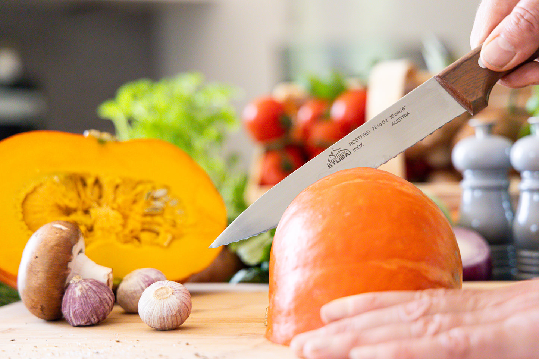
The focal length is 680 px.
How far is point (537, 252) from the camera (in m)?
0.470
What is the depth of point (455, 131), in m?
0.716
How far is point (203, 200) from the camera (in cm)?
46.2
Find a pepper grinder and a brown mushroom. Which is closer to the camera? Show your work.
Pepper grinder: at (486, 193), depth ≈ 50.6 cm
Brown mushroom: at (54, 268), depth ≈ 38.4 cm
Comparison: 38.4 < 50.6
Closer to the camera: brown mushroom
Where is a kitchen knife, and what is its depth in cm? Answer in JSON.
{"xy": [377, 138], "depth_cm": 42.5}
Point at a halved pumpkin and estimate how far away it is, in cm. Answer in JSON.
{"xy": [354, 246], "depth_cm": 33.4}
